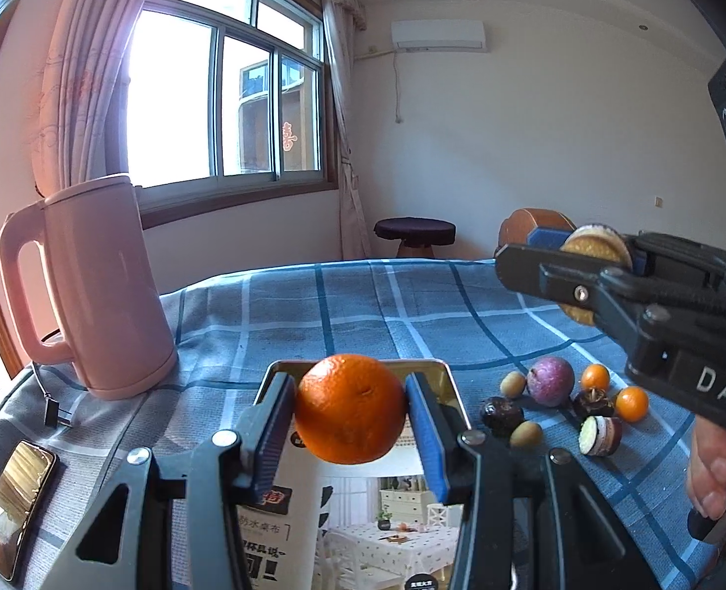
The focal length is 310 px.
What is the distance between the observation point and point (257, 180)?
5.121 feet

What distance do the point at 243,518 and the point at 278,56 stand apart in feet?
7.01

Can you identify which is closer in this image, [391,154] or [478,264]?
[478,264]

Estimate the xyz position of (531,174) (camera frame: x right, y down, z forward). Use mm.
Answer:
(1395, -993, 2075)

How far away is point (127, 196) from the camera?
229mm

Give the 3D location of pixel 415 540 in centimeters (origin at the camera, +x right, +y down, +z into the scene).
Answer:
(3.4, 14.9, 13.7)

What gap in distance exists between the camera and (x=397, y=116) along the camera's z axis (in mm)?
2253

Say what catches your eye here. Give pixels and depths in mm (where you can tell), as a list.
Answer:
- gold metal tray [450,385]: 221 mm
- stool [415,234]: 2051 mm
- phone [17,504]
- purple passion fruit [550,380]: 224 mm
- pink electric kettle [106,291]: 222 mm

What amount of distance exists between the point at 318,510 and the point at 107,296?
27.5cm

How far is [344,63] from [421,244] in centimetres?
154.4

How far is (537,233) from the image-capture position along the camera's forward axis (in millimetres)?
124

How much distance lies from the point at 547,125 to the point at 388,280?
2.48m

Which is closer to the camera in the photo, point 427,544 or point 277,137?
point 427,544

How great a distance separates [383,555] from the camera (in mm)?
129

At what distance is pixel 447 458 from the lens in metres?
0.07

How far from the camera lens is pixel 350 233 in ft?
8.10

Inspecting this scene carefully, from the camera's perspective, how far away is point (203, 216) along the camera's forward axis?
3.785ft

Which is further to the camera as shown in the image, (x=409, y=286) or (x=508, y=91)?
(x=508, y=91)
